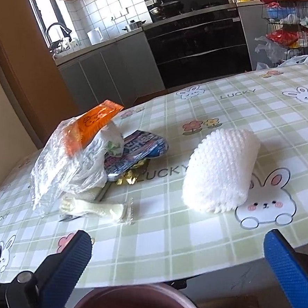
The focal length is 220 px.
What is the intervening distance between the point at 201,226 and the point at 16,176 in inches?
27.39

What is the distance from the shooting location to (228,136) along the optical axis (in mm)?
257

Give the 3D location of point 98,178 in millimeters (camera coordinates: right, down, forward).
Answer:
(-84, 36, 319)

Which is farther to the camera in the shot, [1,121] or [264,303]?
[1,121]

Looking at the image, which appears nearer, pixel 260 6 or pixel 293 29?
pixel 293 29

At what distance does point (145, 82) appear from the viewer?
7.233 feet

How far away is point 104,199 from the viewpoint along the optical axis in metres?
0.337

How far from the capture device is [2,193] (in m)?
0.590

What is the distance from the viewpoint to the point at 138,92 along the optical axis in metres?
2.283

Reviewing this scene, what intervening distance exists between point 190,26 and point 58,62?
4.116 feet

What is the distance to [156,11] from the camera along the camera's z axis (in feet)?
6.119

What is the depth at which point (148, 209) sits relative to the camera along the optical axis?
11.14 inches

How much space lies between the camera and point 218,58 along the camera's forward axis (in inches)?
74.76

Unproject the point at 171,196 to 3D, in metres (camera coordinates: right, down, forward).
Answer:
(0.024, 0.057, 0.286)

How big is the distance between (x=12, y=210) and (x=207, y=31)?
6.647 feet

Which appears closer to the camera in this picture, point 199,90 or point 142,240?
point 142,240

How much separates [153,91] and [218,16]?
104.9 centimetres

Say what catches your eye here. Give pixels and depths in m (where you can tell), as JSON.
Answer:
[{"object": "orange packet", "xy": [94, 124], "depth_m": 0.342}, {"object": "white foam net", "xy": [221, 170]}, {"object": "cream plastic fork", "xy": [94, 209], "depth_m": 0.294}, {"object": "gold foil scrap", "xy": [131, 176], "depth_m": 0.337}, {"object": "blue snack wrapper", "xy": [135, 151], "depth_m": 0.348}]
